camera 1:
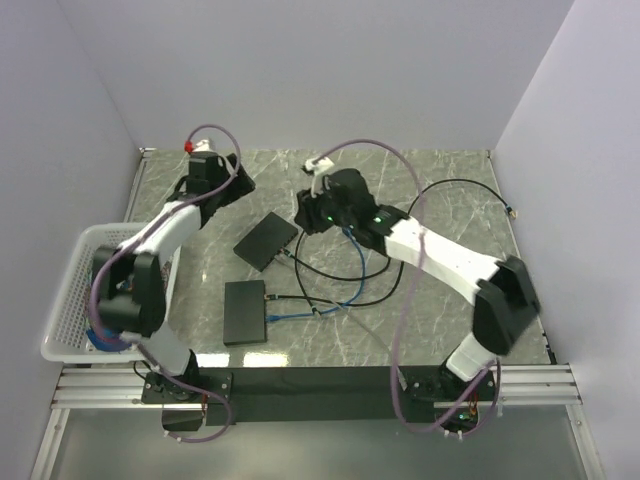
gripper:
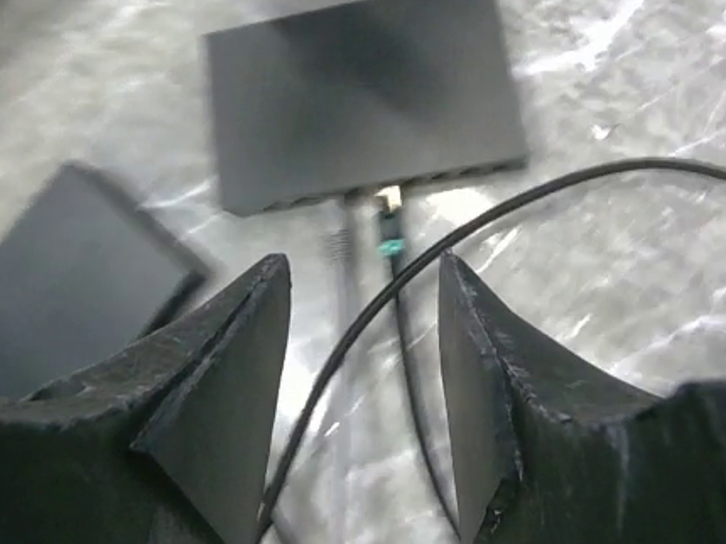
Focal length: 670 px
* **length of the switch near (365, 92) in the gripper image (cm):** 15.8
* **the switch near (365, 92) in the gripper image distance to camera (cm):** 33.9
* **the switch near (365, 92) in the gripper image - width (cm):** 10.0
